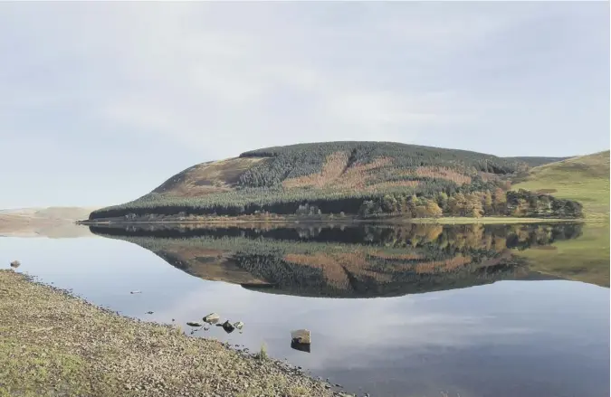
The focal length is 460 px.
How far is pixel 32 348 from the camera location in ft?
87.8

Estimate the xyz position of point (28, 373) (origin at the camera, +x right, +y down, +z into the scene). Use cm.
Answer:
(-1368, 863, 2280)

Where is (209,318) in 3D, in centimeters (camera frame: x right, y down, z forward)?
(-905, 1136, 4356)

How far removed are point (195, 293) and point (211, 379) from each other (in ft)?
120

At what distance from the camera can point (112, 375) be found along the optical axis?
961 inches

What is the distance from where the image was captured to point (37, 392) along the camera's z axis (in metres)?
20.9

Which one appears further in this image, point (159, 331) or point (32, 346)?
point (159, 331)

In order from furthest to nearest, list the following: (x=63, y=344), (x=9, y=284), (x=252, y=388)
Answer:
(x=9, y=284) → (x=63, y=344) → (x=252, y=388)

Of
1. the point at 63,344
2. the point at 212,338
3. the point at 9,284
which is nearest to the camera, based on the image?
the point at 63,344

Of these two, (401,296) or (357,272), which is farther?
(357,272)

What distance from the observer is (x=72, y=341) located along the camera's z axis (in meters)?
30.7

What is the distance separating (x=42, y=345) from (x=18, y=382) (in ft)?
24.4

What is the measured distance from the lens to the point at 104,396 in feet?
71.3

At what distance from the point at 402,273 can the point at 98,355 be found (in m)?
53.2

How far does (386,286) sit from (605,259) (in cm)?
4389

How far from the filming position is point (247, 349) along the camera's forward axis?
113ft

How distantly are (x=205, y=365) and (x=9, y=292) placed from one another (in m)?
32.4

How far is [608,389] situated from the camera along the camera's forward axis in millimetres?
26219

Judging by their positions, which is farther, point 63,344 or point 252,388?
point 63,344

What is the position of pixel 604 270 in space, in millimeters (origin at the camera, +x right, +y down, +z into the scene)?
(43923, 10648, 67875)

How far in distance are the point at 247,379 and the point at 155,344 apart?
32.8 ft

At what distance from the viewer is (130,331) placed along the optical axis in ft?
118

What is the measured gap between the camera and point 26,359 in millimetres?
24594
